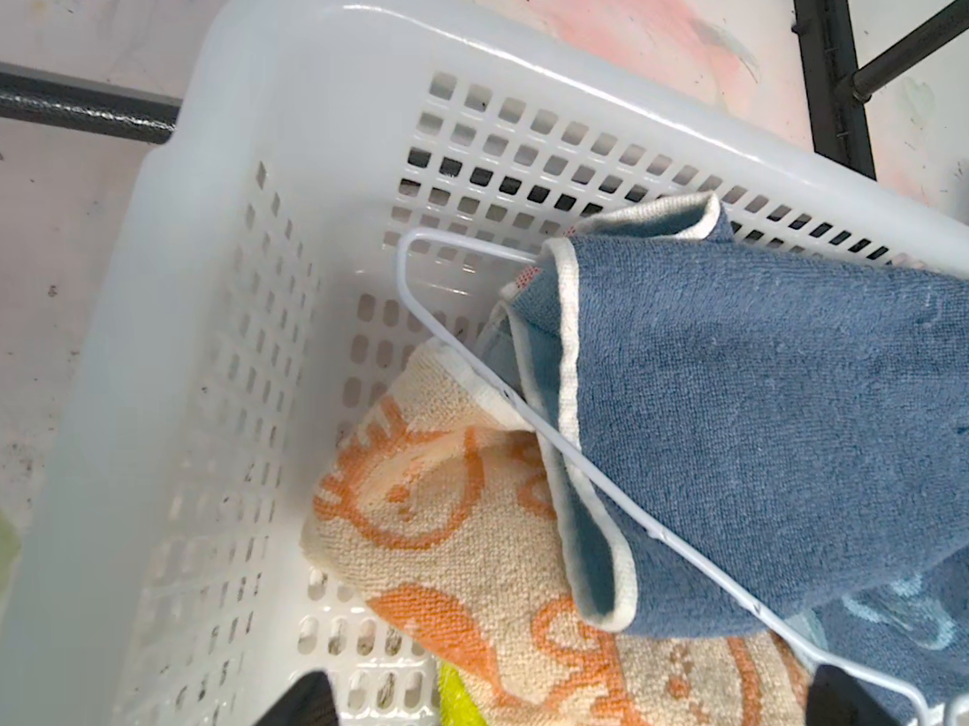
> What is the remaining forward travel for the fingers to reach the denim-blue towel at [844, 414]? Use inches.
About 4.3 inches, forward only.
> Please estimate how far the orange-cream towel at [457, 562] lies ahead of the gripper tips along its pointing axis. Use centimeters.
Close to 5.6 centimeters.
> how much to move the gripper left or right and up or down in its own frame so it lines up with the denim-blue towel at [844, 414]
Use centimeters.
It's 9.4 centimeters to the right and 2.6 centimeters down in the gripper's frame.
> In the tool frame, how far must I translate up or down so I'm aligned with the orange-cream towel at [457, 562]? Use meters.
Shift 0.035 meters down.
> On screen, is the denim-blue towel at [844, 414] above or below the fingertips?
In the image, the denim-blue towel at [844, 414] is above the fingertips.
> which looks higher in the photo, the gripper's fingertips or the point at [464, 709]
The gripper's fingertips are higher in the photo.
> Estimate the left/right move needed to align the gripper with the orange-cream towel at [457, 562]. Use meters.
Close to 0.031 meters to the left.
